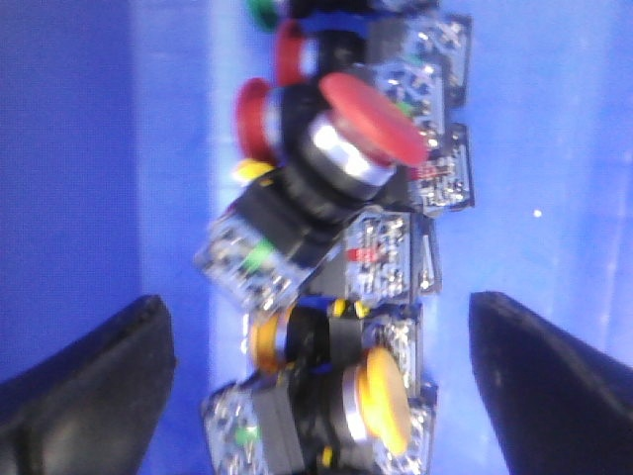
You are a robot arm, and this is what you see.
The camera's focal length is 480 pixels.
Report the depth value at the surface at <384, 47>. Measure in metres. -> 0.185 metres
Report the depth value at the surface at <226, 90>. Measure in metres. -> 0.247 metres
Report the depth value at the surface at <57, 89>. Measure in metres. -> 0.215 metres
